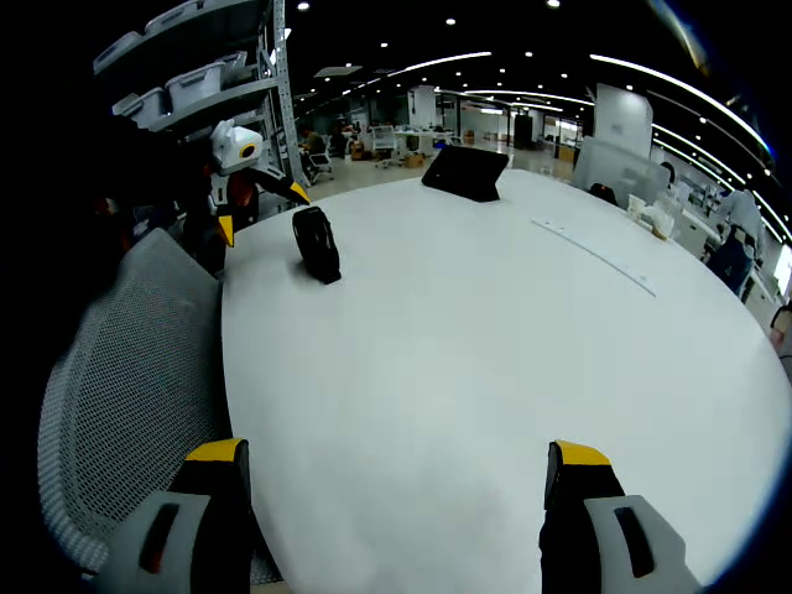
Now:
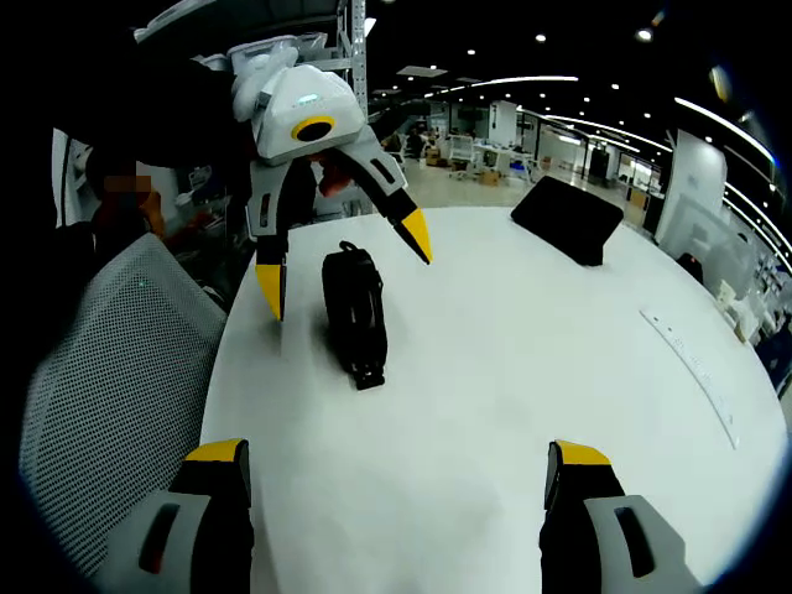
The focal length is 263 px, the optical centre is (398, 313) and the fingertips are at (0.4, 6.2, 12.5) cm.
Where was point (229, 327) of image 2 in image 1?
[225, 286]
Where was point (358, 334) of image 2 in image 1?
[320, 251]
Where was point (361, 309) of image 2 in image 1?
[321, 233]
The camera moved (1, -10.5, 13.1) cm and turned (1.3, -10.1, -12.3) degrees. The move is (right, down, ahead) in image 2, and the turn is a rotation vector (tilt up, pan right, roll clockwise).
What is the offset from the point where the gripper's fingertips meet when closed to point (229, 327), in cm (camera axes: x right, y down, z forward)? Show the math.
Match in image 1: (225, 286)
Lens distortion: too large to triangulate
Depth ≈ 27.6 cm
Right of the camera ≈ -20.9 cm
Down from the camera ≈ 1.6 cm
Offset = (right, down, depth) - fingertips = (-20.9, 1.6, 27.6) - (0.4, 6.2, 12.5) = (-21.3, -4.6, 15.1) cm
Would the fingertips close on that exact spot? no
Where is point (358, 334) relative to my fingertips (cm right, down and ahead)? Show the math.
Match in image 1: (320, 251)
Lens distortion: too large to triangulate
Depth ≈ 19.9 cm
Right of the camera = (x - centre x) × depth / focal length = (358 - 398) × 19.9 / 263 = -3.0 cm
Down from the camera = (y - centre y) × depth / focal length = (334 - 313) × 19.9 / 263 = 1.6 cm
Offset = (right, down, depth) - fingertips = (-3.0, 1.6, 19.9) - (0.4, 6.2, 12.5) = (-3.4, -4.6, 7.4) cm
Would the fingertips close on that exact spot? no
